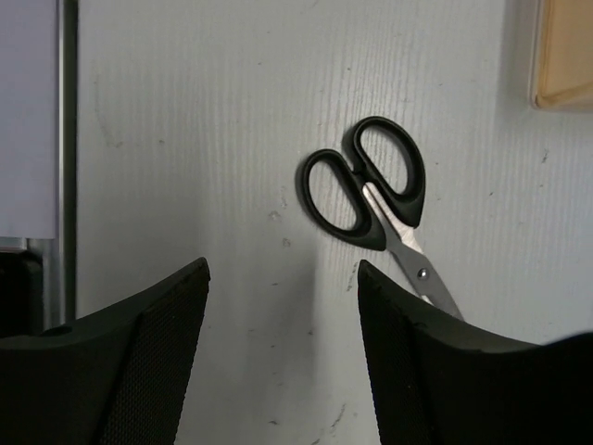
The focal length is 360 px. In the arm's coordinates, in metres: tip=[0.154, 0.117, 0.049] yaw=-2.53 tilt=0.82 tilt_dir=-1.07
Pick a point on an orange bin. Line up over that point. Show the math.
Orange bin: at (566, 56)
Going straight down, the gripper lands at: (276, 253)
Offset right in the image ≈ 0.139 m
Offset up in the image ≈ 0.098 m
Image right, in the arm's axes = (cos(yaw), sin(yaw)) = (cos(-2.53), sin(-2.53)) = (-0.819, -0.574)
Image up, in the arm's axes = (-sin(yaw), cos(yaw)) = (0.574, -0.819)
Move = offset right · image right + offset up · image up = 0.139 · (-0.819, -0.574) + 0.098 · (0.574, -0.819) = (-0.058, -0.160) m
Target = tip + move = (0.154, 0.117) + (-0.058, -0.160) = (0.096, -0.043) m
Length of the move = √((-0.058)² + (-0.160)²) = 0.170 m
Lined up already (within 0.02 m)? 0.170 ≥ 0.02, so no
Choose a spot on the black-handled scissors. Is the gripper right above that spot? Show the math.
Black-handled scissors: at (365, 185)
Going straight down, the gripper lands at: (276, 253)
Offset right in the image ≈ 0.046 m
Offset up in the image ≈ 0.036 m
Image right, in the arm's axes = (cos(yaw), sin(yaw)) = (cos(-2.53), sin(-2.53)) = (-0.819, -0.574)
Image up, in the arm's axes = (-sin(yaw), cos(yaw)) = (0.574, -0.819)
Move = offset right · image right + offset up · image up = 0.046 · (-0.819, -0.574) + 0.036 · (0.574, -0.819) = (-0.017, -0.056) m
Target = tip + move = (0.154, 0.117) + (-0.017, -0.056) = (0.137, 0.061) m
Length of the move = √((-0.017)² + (-0.056)²) = 0.059 m
Lined up (within 0.02 m)? 0.059 ≥ 0.02, so no
